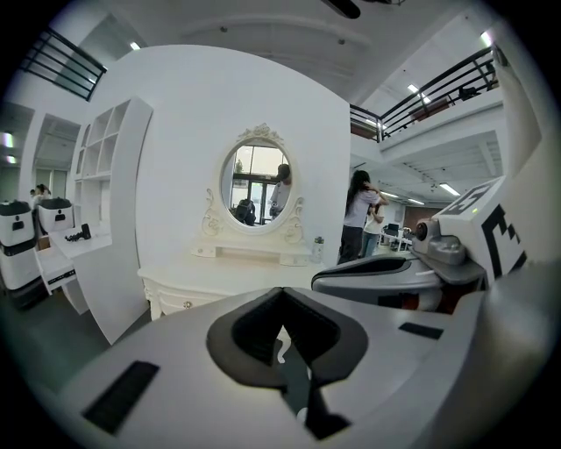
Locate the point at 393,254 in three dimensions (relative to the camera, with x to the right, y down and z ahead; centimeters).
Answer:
(11.1, 3.0, 10.6)

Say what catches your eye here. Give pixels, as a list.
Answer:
- oval mirror (257, 184)

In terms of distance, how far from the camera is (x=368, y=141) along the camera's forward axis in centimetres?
248.7

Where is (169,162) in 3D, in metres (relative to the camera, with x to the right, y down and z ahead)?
(-0.801, -0.445, 0.731)

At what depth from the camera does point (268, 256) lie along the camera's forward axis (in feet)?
2.758

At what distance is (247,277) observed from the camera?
578 mm

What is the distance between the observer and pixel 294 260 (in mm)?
741

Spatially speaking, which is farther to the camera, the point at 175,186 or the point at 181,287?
the point at 175,186

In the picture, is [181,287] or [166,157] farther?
[166,157]

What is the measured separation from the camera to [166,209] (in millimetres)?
770

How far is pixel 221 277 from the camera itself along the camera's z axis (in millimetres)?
544

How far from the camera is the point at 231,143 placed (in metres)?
0.734

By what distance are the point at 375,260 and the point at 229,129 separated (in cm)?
100.2

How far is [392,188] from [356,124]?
12.617ft

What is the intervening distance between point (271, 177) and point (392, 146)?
10.357ft

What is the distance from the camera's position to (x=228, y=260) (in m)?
0.727
